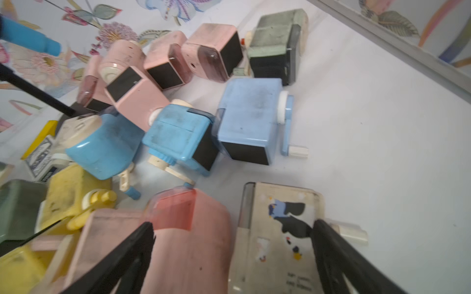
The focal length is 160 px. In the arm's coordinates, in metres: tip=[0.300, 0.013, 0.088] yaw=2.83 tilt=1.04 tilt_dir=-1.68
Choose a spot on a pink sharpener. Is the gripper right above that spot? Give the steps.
Pink sharpener: at (189, 241)
Where the gripper would land: (245, 237)
Error right in the picture ≈ -0.034 m
Error up in the picture ≈ -0.003 m
Picture right, in the arm's axes = (cos(yaw), sin(yaw)) = (cos(2.83), sin(2.83)) = (-0.952, 0.307)
Picture up, in the arm's axes = (-sin(yaw), cos(yaw)) = (-0.307, -0.952)
Move = error right · picture right + error up · picture up = -0.034 · (-0.952, 0.307) + (-0.003) · (-0.307, -0.952) = (0.033, -0.008) m
New position = tip + move = (0.300, 0.013) + (0.033, -0.008) = (0.333, 0.005) m
Length of the move = √(0.033² + (-0.008)²) = 0.034 m
Lined up (within 0.02 m)? 0.034 ≥ 0.02, so no
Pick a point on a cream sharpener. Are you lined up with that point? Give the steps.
Cream sharpener: at (277, 228)
Where the gripper would land: (245, 237)
Error right in the picture ≈ 0.024 m
Error up in the picture ≈ 0.006 m
Picture right, in the arm's axes = (cos(yaw), sin(yaw)) = (cos(2.83), sin(2.83)) = (-0.952, 0.307)
Picture up, in the arm's axes = (-sin(yaw), cos(yaw)) = (-0.307, -0.952)
Move = error right · picture right + error up · picture up = 0.024 · (-0.952, 0.307) + 0.006 · (-0.307, -0.952) = (-0.025, 0.002) m
New position = tip + move = (0.300, 0.013) + (-0.025, 0.002) = (0.275, 0.015) m
Length of the move = √((-0.025)² + 0.002²) = 0.025 m
Lined up (within 0.02 m)? 0.025 ≥ 0.02, so no
